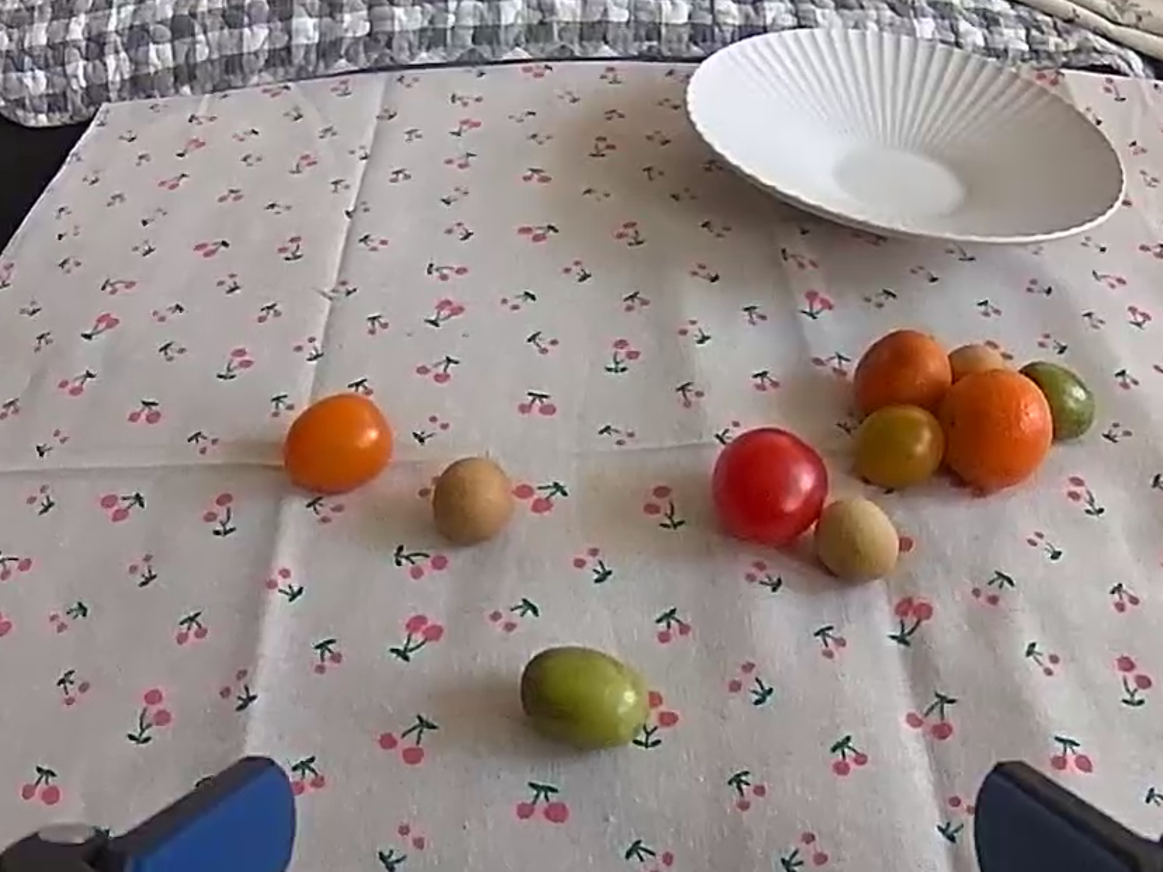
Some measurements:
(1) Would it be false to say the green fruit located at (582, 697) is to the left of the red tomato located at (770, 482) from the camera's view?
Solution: no
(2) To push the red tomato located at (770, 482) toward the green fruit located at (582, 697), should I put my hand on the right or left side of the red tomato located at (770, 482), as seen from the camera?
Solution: right
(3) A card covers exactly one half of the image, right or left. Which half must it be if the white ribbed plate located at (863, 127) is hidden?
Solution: right
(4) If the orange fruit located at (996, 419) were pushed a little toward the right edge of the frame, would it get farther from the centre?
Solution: yes
